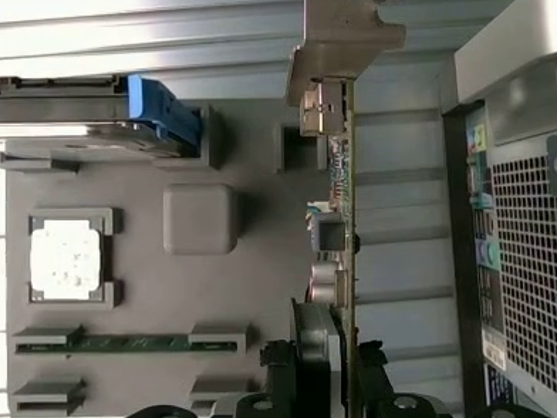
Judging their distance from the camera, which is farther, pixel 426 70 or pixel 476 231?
pixel 426 70

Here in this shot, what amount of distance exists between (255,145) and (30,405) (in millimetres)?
215

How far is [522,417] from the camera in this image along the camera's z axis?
0.340 feet

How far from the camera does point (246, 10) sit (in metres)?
0.375

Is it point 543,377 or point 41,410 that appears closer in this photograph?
point 543,377

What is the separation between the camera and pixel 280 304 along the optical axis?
1.216 feet

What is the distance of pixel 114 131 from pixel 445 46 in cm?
24.0

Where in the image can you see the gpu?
(341,216)

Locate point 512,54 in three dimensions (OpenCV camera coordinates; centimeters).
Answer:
(10.1, -6.7, 23.6)

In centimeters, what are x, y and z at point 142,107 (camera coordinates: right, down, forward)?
(-5.1, -3.8, 21.1)

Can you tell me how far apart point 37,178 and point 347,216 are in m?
0.281

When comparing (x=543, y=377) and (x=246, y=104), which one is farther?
(x=246, y=104)

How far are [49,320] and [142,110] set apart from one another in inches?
8.57

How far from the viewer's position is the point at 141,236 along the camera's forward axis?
373 mm

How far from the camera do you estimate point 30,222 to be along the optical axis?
0.362 metres

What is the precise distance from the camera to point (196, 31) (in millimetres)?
377

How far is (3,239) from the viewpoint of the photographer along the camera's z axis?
383mm

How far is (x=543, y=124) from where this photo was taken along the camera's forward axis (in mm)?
238
